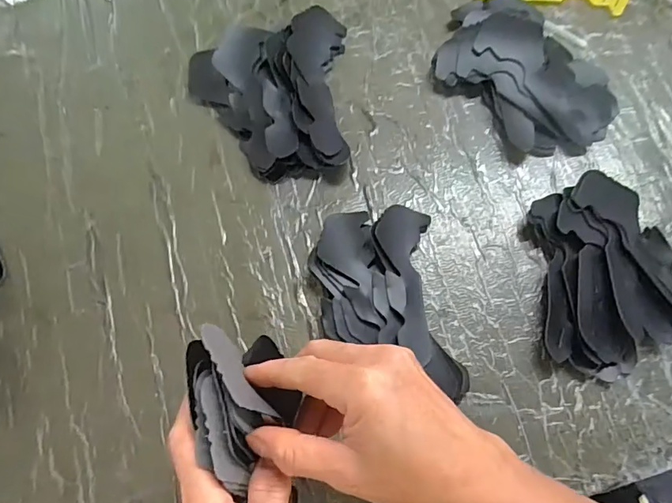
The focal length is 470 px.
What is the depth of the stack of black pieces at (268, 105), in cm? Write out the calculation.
Opposite edges: (312, 6), (312, 177)
Real size ~ 15.9 cm
Size in the image = 177 - 6 = 171 px
Depth = focal length * real size / size in the image = 470 * 15.9 / 171 = 43.7 cm
